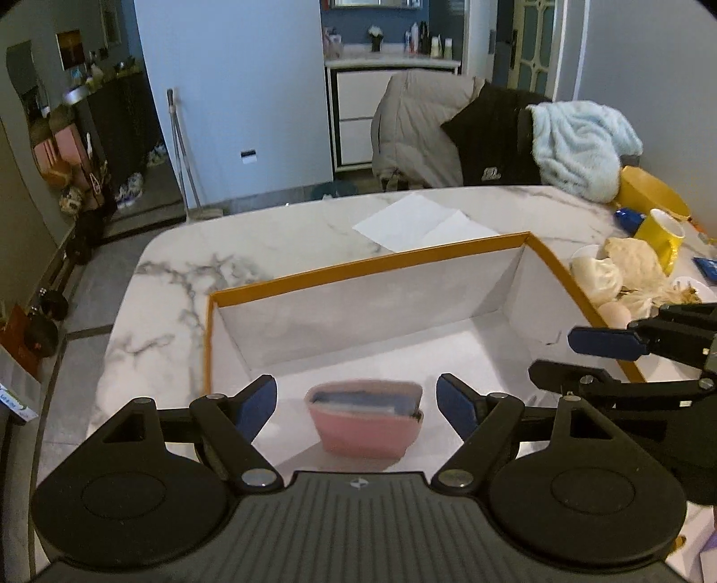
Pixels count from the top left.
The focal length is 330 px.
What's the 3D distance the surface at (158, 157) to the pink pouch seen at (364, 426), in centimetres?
345.0 cm
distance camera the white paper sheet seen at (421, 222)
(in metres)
0.493 m
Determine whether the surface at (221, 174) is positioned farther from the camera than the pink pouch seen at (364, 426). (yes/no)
yes
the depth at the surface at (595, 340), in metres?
0.172 m
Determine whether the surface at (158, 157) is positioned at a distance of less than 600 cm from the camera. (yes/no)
yes
